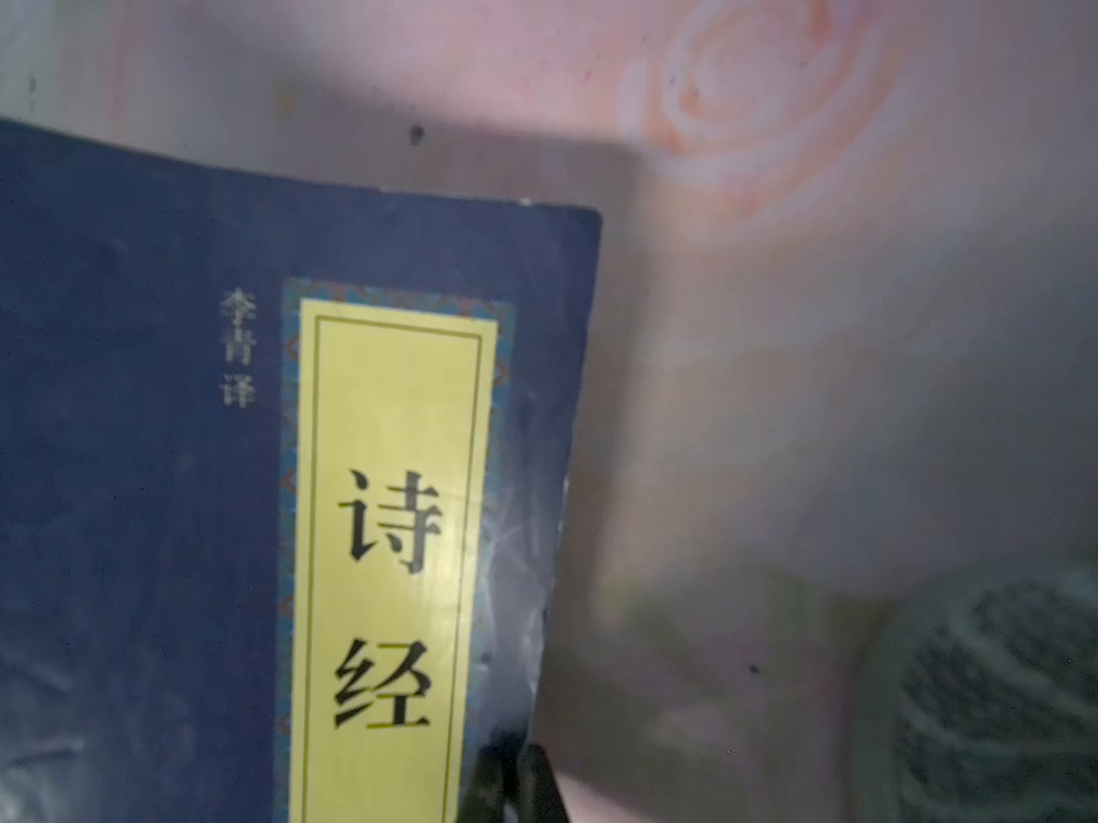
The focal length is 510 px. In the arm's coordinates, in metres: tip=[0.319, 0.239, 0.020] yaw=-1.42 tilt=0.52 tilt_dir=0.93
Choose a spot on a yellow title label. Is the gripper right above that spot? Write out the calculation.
Yellow title label: pixel (384, 569)
Where the gripper would land: (511, 729)
Error right in the picture ≈ -0.010 m
Error up in the picture ≈ 0.038 m
Picture right, in the arm's axes = (cos(yaw), sin(yaw)) = (cos(-1.42), sin(-1.42)) = (0.150, -0.989)
Picture up, in the arm's axes = (-sin(yaw), cos(yaw)) = (0.989, 0.150)
Move = error right × picture right + error up × picture up = -0.010 × (0.150, -0.989) + 0.038 × (0.989, 0.150) = (0.036, 0.016) m
Target = tip + move = (0.319, 0.239) + (0.036, 0.016) = (0.355, 0.255) m
Length of the move = √(0.036² + 0.016²) = 0.039 m
Lined up (within 0.02 m)? 0.039 ≥ 0.02, so no
